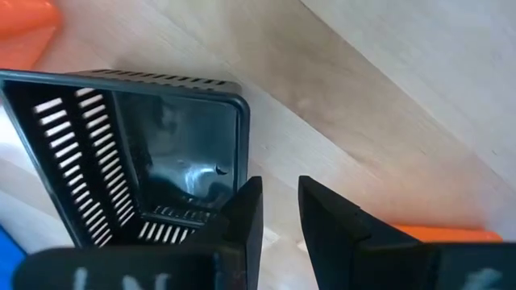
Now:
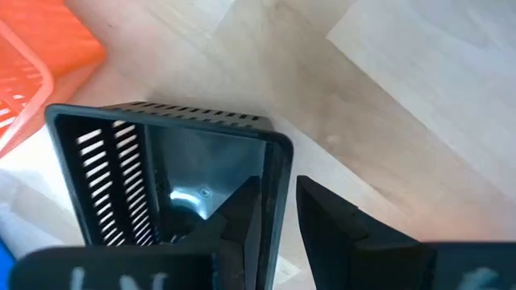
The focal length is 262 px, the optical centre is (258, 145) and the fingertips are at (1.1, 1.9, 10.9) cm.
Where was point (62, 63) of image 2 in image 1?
[7, 26]
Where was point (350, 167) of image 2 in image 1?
[323, 133]
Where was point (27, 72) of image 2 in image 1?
out of view
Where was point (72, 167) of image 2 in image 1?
[32, 137]
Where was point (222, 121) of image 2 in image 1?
[184, 85]
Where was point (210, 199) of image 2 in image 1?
[186, 169]
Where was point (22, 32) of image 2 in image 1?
out of view
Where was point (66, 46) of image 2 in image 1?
[9, 7]
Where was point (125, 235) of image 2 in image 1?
[103, 206]
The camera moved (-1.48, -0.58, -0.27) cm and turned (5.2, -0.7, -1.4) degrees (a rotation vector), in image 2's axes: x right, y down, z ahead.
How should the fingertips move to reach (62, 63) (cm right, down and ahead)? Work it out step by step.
In image 1: (7, 26)
Lens distortion: small
Without the rotation = (7, 26) rotated by (-5.2, 0.7, 1.4) degrees = (25, 49)
Shift in x = 25 - 62 = -37 px
Pixels from centre = 25 - 258 = -233 px
Depth = (focal length * move right - pixels from centre * move ahead) / shift = (262 * (-1.48) - (-233) * (-0.27)) / (-37) = (-387.76 - 62.91) / (-37) = -450.67 / (-37) = 12.2 cm
Right of the camera = (x - centre x) * depth / focal length = (62 - 258) * 12.2 / 262 = -9.1 cm
Down from the camera = (y - centre y) * depth / focal length = (63 - 145) * 12.2 / 262 = -3.8 cm
From the fingertips = (right, down, depth) - fingertips = (-9.1, -3.8, 12.2) - (1.1, 1.9, 10.9) = (-10.2, -5.7, 1.3) cm
Between the fingers? no
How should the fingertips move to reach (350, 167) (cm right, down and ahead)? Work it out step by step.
In image 1: (323, 133)
Lens distortion: small
Without the rotation = (323, 133) rotated by (-5.2, 0.7, 1.4) degrees = (326, 158)
Shift in x = 326 - 350 = -24 px
Pixels from centre = 326 - 258 = 68 px
Depth = (focal length * move right - pixels from centre * move ahead) / shift = (262 * (-1.48) - 68 * (-0.27)) / (-24) = (-387.76 - (-18.36)) / (-24) = -369.4 / (-24) = 15.4 cm
Right of the camera = (x - centre x) * depth / focal length = (350 - 258) * 15.4 / 262 = 5.4 cm
Down from the camera = (y - centre y) * depth / focal length = (167 - 145) * 15.4 / 262 = 1.3 cm
From the fingertips = (right, down, depth) - fingertips = (5.4, 1.3, 15.4) - (1.1, 1.9, 10.9) = (4.3, -0.6, 4.5) cm
Between the fingers? no
